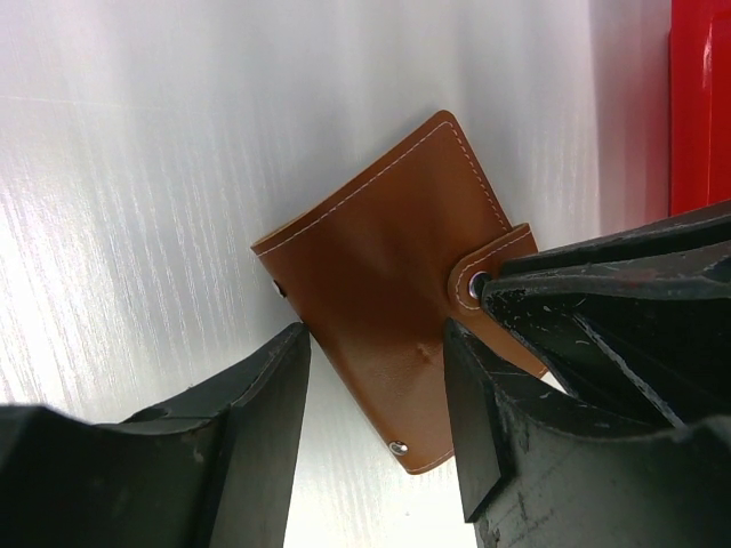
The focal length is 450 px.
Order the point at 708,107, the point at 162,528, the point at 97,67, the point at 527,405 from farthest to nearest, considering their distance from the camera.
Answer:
the point at 708,107
the point at 97,67
the point at 527,405
the point at 162,528

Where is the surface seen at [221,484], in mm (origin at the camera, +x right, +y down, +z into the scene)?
(-23, 31, 66)

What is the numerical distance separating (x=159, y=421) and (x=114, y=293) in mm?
81

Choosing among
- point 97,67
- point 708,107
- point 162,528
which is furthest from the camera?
point 708,107

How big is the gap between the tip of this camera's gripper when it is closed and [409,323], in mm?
13

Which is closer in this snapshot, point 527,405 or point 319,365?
point 527,405

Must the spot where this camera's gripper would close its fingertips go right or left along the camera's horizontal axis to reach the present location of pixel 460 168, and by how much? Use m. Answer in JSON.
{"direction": "right", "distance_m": 0.029}

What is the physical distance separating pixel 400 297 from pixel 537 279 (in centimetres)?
4.6

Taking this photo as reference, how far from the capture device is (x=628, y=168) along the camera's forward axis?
17.8 centimetres

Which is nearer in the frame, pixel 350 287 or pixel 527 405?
pixel 527 405

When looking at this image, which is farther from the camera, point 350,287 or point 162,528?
point 350,287

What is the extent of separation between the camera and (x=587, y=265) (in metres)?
0.113

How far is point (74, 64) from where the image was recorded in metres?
0.118

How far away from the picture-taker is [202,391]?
87 millimetres

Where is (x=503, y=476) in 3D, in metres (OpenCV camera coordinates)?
(0.023, 0.035, 0.076)

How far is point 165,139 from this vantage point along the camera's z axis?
128 mm

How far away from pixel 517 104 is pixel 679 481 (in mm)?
146

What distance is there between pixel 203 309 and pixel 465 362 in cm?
8.3

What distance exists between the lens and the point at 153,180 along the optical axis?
5.08 inches

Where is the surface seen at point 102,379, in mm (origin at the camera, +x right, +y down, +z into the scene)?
(-83, 32, 136)

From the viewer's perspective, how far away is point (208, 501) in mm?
64

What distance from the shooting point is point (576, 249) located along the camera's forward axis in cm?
12.6

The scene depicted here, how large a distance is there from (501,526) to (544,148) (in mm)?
132

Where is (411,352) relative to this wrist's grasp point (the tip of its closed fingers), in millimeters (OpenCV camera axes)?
(13, 8, 6)

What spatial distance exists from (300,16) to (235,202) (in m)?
0.059

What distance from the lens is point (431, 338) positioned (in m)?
0.156

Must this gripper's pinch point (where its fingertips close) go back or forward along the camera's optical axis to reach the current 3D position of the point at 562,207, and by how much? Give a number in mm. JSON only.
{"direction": "forward", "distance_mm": 23}
